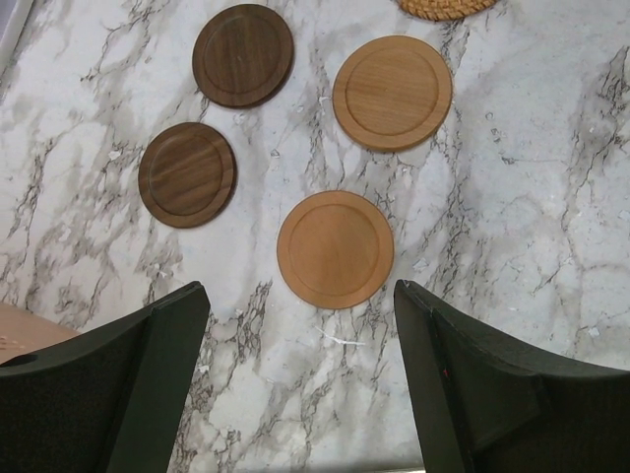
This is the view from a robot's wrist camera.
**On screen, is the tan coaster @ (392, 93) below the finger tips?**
No.

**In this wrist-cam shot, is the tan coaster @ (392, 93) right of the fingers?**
Yes.

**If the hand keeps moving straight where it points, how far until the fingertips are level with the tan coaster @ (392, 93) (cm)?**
19.3 cm.

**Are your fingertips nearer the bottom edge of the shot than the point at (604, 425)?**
No.

